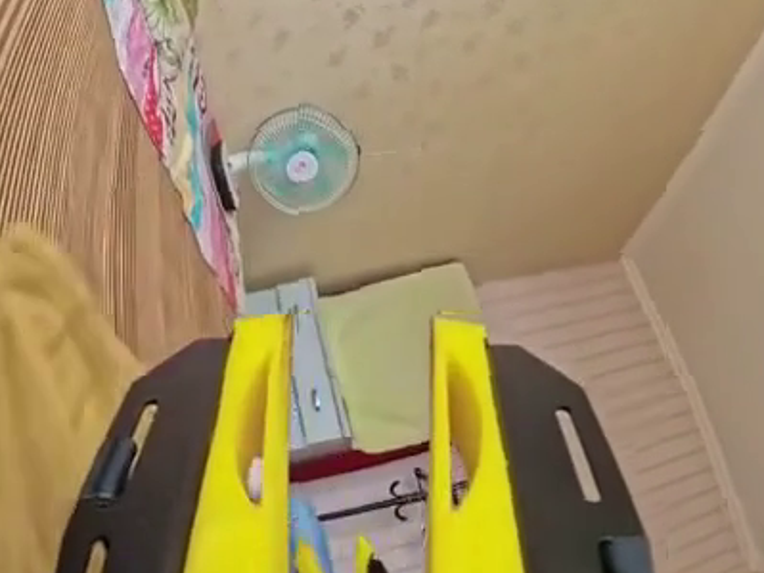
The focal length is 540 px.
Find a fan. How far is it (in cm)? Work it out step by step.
Position in the image: (299, 158)
Edge pixels: (271, 117), (303, 214)
Apparent size = √((303 − 271)² + (214 − 117)²) = 102 px
Physical size ≈ 35.2 cm
Distance from the camera = focal length × physical size ÷ apparent size = 540 × 35.2 ÷ 102 = 186.4 cm
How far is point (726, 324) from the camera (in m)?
2.781
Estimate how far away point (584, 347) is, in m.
3.346
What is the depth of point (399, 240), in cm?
283.5
